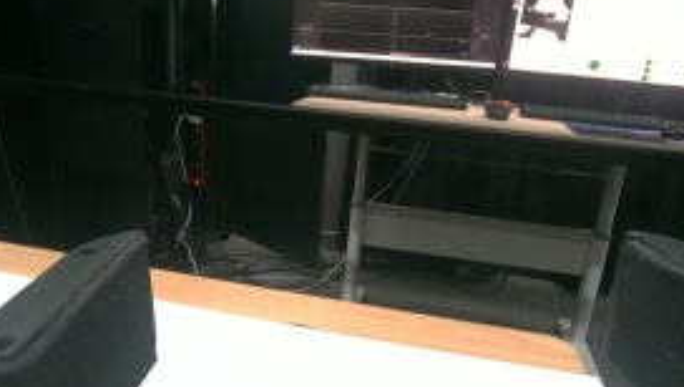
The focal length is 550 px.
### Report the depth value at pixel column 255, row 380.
0.38 meters

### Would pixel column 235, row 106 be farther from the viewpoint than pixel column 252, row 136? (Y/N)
N

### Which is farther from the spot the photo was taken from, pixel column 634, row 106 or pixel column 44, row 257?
pixel column 634, row 106

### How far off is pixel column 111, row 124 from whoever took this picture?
1.63 meters

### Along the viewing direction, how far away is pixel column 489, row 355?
0.48 meters

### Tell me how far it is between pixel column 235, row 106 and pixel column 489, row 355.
0.93 meters

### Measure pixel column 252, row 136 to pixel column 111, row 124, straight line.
0.72 meters

